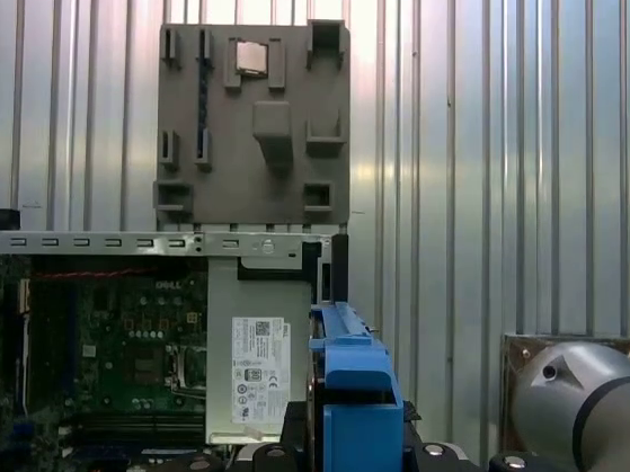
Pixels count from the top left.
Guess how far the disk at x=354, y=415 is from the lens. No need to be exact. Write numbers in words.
Eleven centimetres
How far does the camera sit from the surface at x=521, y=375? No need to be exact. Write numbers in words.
Forty-seven centimetres
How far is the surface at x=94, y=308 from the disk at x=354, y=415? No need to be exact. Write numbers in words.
Forty-two centimetres
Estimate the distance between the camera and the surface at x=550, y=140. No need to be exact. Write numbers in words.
Fifty centimetres
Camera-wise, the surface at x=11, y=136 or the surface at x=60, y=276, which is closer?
The surface at x=60, y=276
